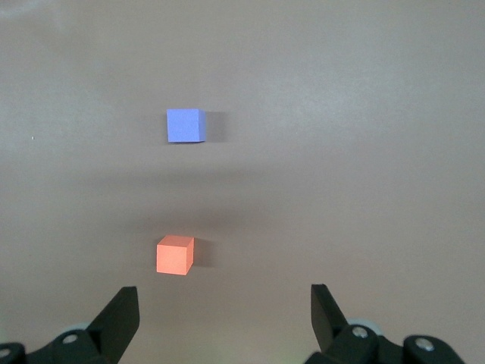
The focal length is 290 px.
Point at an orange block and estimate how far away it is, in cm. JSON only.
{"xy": [174, 249], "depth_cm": 58.8}
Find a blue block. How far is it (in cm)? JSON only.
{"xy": [186, 123], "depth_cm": 53.8}
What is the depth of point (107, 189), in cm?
63.9
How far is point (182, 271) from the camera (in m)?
0.593
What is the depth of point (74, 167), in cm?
63.6
